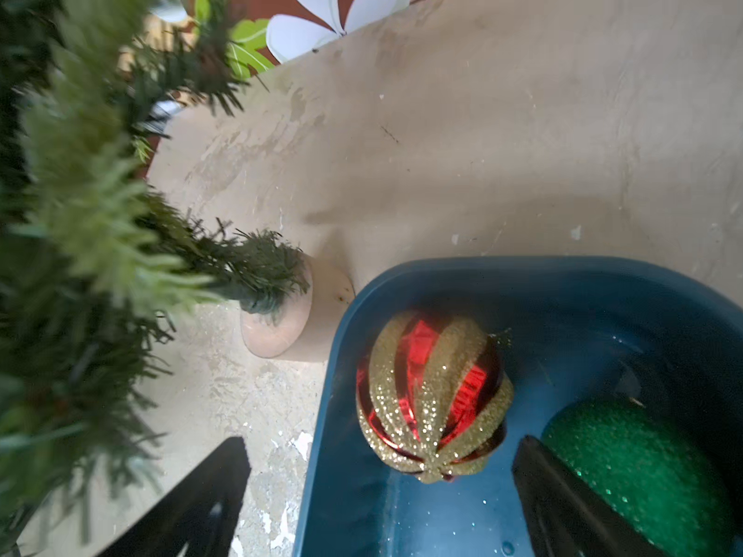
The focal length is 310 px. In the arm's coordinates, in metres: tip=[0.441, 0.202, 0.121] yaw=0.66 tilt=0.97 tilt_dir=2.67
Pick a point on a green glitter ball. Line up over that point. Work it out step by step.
Green glitter ball: at (634, 468)
Spot straight below the gripper: (423, 447)
Offset right in the picture ≈ 0.067 m
Offset up in the picture ≈ -0.004 m
Picture right, in the arm's axes = (cos(yaw), sin(yaw)) = (cos(0.66), sin(0.66)) = (0.790, 0.613)
Picture up, in the arm's axes = (-sin(yaw), cos(yaw)) = (-0.613, 0.790)
Move = offset right × picture right + offset up × picture up = 0.067 × (0.790, 0.613) + (-0.004) × (-0.613, 0.790) = (0.055, 0.038) m
Target = tip + move = (0.441, 0.202) + (0.055, 0.038) = (0.496, 0.240) m
Length of the move = √(0.055² + 0.038²) = 0.067 m
Already lined up (within 0.02 m)? 0.067 ≥ 0.02, so no
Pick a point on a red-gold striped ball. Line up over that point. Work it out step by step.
Red-gold striped ball: at (432, 400)
Spot straight below the gripper: (423, 447)
Offset right in the picture ≈ 0.005 m
Offset up in the picture ≈ 0.016 m
Picture right, in the arm's axes = (cos(yaw), sin(yaw)) = (cos(0.66), sin(0.66)) = (0.790, 0.613)
Picture up, in the arm's axes = (-sin(yaw), cos(yaw)) = (-0.613, 0.790)
Move = offset right × picture right + offset up × picture up = 0.005 × (0.790, 0.613) + 0.016 × (-0.613, 0.790) = (-0.006, 0.016) m
Target = tip + move = (0.441, 0.202) + (-0.006, 0.016) = (0.435, 0.218) m
Length of the move = √((-0.006)² + 0.016²) = 0.017 m
Already lined up (within 0.02 m)? 0.017 < 0.02, so yes
